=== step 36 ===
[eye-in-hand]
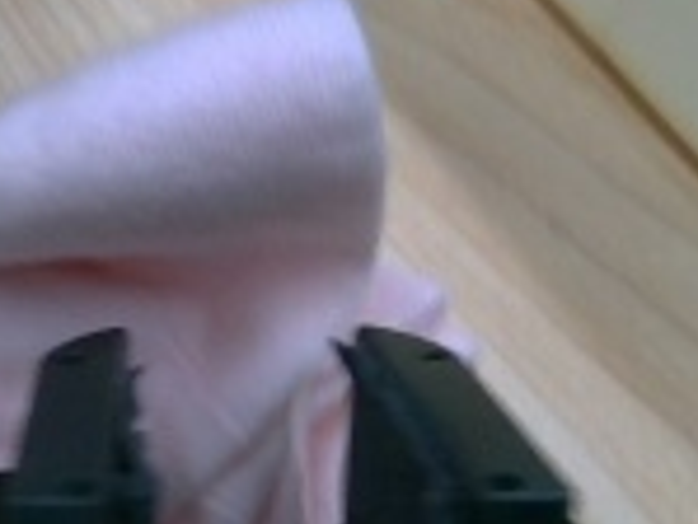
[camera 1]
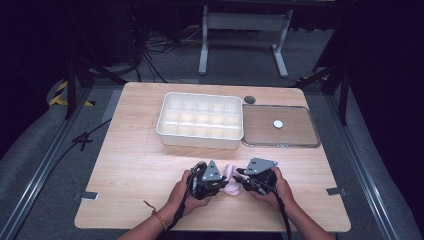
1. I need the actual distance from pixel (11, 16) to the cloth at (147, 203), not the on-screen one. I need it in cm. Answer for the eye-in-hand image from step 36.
Straight line: 9.6 centimetres.
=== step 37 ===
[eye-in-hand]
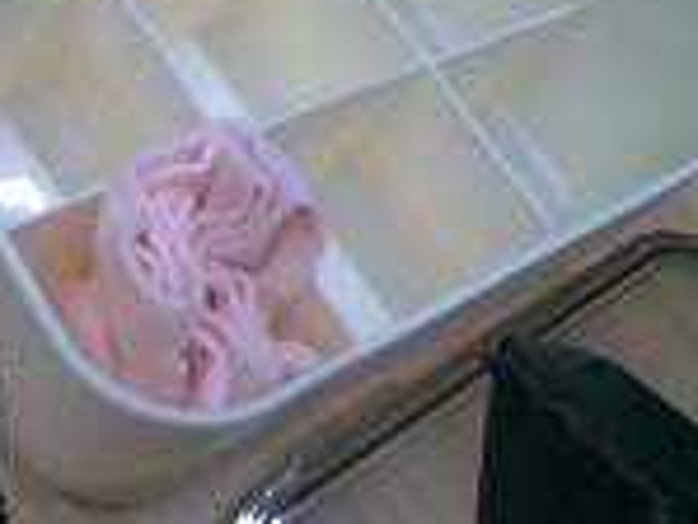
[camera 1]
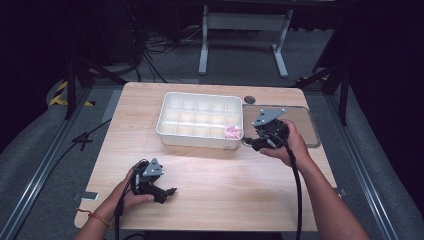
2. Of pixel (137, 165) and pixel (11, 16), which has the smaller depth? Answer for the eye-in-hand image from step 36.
Pixel (137, 165).
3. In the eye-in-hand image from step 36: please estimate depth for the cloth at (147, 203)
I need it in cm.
That's 8.5 centimetres.
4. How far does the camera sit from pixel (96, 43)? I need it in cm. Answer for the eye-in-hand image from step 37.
Close to 24.6 centimetres.
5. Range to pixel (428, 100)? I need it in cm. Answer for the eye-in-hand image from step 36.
17.9 centimetres, roughly.
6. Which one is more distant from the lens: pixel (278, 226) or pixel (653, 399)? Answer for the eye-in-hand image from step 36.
I'd go with pixel (653, 399).
